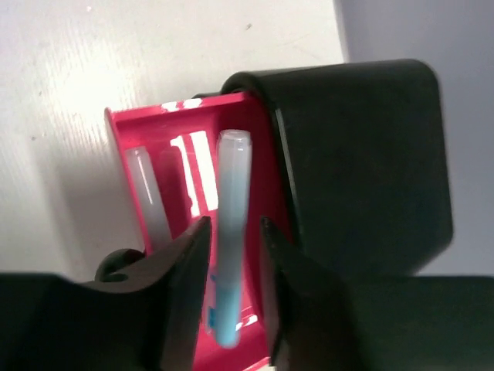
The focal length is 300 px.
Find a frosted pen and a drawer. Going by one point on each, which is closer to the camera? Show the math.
Frosted pen: at (147, 193), depth ~ 15.0 cm
Drawer: at (174, 127), depth ~ 18.6 cm
Compare the depths: 15.0 < 18.6
Answer: frosted pen
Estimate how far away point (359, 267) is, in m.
0.21
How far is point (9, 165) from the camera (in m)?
0.24
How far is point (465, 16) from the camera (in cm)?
35.2
